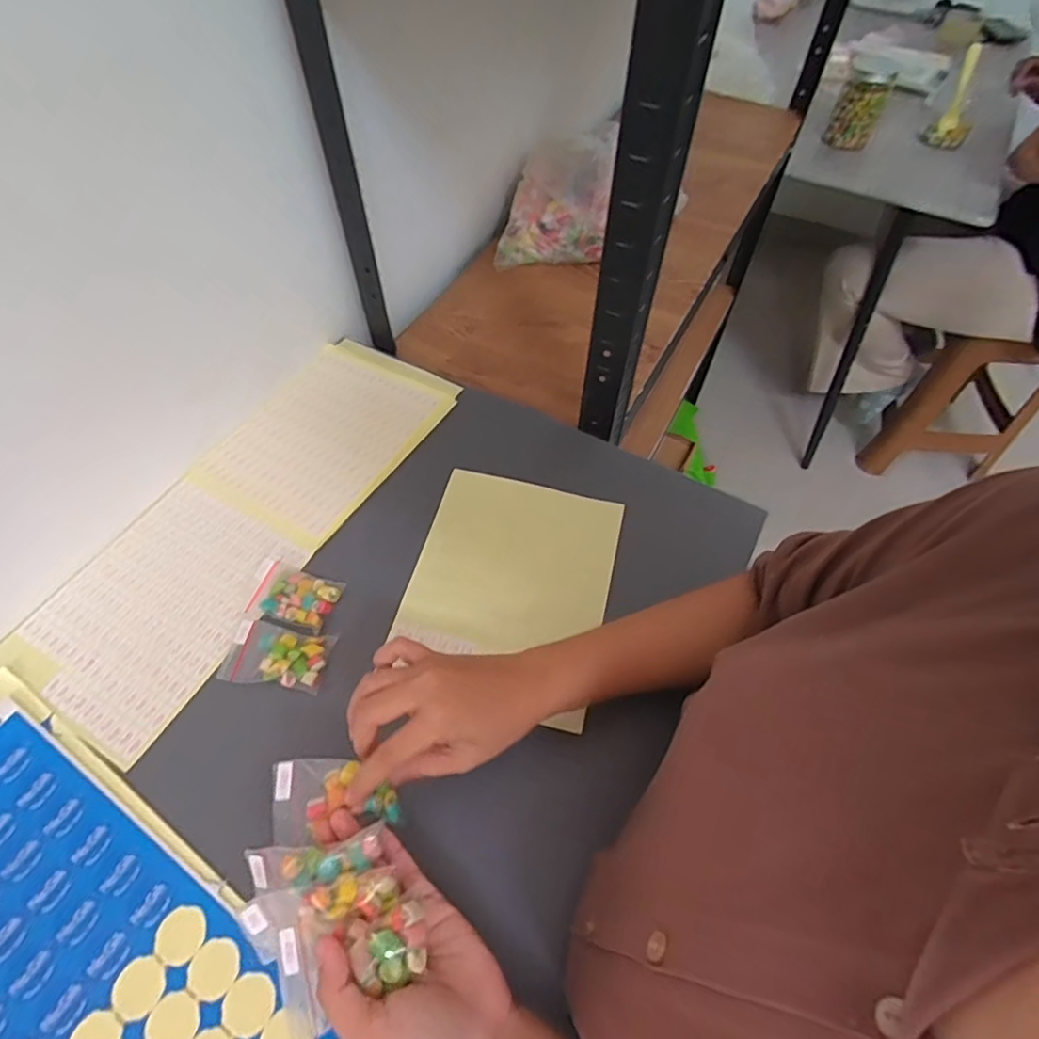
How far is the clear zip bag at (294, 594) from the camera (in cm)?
47.2
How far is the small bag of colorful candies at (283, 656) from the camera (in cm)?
44.1
